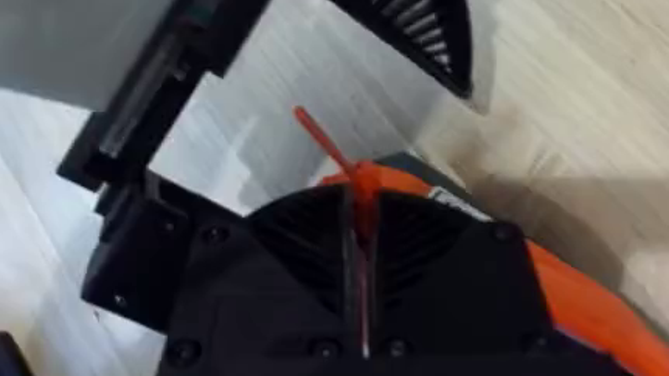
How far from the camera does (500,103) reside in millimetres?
295

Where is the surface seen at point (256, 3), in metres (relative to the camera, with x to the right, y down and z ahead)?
(-0.024, -0.056, 0.170)

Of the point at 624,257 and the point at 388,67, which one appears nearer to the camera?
the point at 624,257

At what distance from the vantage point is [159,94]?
17.7 cm

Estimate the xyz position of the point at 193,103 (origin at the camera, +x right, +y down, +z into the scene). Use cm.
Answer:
(-8.8, -5.3, 35.4)

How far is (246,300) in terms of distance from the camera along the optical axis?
5.04 inches

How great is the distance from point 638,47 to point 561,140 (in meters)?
0.060

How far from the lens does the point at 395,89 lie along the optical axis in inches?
12.35

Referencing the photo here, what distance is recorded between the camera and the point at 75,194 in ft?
1.241

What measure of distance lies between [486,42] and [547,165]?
7.3cm

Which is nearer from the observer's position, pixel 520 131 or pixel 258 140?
pixel 520 131

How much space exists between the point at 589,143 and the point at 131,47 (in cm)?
22.2

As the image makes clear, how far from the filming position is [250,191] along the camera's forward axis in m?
0.339

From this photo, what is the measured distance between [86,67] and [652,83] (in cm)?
25.5

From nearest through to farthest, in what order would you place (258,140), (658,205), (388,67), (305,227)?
1. (305,227)
2. (658,205)
3. (388,67)
4. (258,140)

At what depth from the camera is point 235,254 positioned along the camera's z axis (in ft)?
0.466

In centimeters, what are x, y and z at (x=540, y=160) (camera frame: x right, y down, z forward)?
(10.6, -1.4, 28.8)

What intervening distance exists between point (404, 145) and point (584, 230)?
10.1 cm

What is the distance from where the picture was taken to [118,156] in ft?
0.580

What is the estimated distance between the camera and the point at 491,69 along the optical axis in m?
0.297

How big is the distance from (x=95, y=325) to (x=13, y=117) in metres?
0.156

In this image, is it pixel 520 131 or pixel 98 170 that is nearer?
pixel 98 170

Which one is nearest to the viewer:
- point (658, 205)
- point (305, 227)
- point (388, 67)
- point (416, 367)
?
point (416, 367)
